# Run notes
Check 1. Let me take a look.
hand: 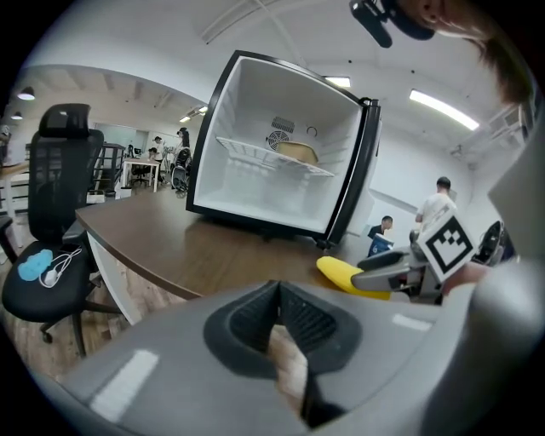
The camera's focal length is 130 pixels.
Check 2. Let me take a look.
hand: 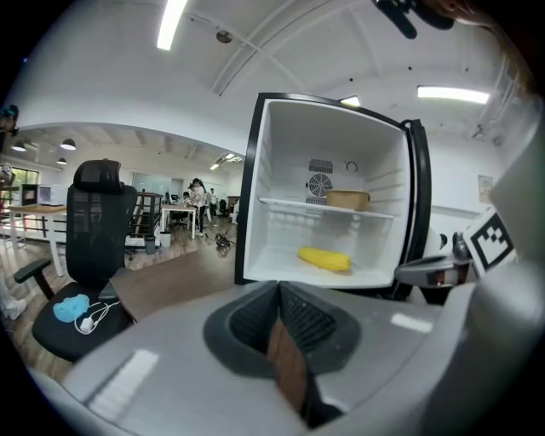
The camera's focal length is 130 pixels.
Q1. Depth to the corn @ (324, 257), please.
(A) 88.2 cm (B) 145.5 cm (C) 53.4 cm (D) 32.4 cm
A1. (D)

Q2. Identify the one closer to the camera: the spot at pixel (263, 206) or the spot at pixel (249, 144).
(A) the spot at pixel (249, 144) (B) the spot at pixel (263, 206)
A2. (A)

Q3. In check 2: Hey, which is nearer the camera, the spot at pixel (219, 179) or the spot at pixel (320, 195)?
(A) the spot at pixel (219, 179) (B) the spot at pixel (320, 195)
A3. (B)

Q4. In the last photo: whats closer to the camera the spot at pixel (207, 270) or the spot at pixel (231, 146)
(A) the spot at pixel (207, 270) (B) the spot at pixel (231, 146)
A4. (A)

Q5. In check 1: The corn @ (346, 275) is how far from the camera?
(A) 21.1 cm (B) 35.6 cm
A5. (A)

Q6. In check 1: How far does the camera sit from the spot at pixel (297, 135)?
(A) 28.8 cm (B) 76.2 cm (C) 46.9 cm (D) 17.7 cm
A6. (C)

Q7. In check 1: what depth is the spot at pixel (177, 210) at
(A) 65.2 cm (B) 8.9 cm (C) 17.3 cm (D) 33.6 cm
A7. (D)

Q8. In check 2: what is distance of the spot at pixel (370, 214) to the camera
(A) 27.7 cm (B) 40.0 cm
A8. (A)

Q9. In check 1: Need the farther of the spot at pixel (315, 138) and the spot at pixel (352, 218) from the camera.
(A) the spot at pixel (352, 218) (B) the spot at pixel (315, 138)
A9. (B)

